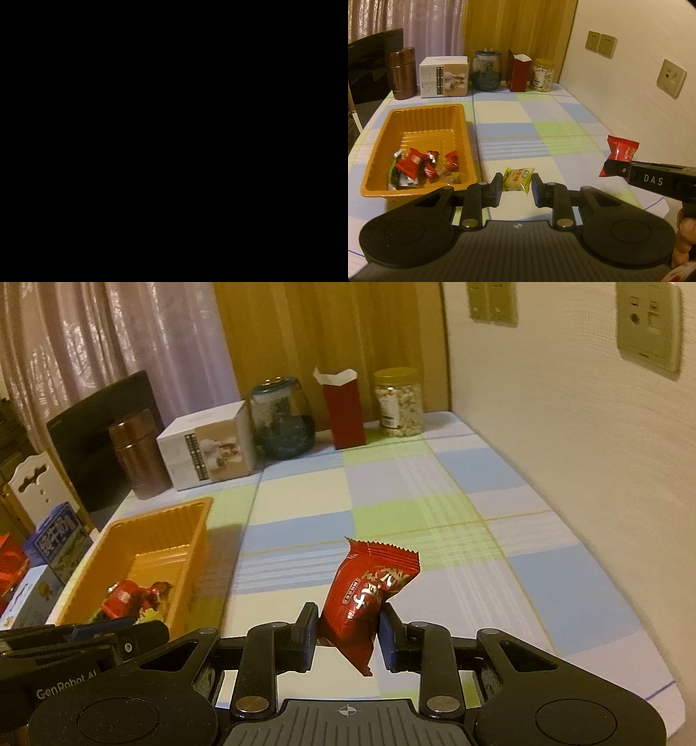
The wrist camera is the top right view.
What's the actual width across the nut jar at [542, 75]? Around 8.5 centimetres, I'd say.
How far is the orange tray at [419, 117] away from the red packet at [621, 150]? Looks like 44.8 centimetres.
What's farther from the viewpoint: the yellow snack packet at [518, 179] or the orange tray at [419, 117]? Probably the orange tray.
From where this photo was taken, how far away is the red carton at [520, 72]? I'd say 61.1 centimetres.
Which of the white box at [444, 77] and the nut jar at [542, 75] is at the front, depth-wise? the white box
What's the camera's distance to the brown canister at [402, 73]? Around 45.4 centimetres.
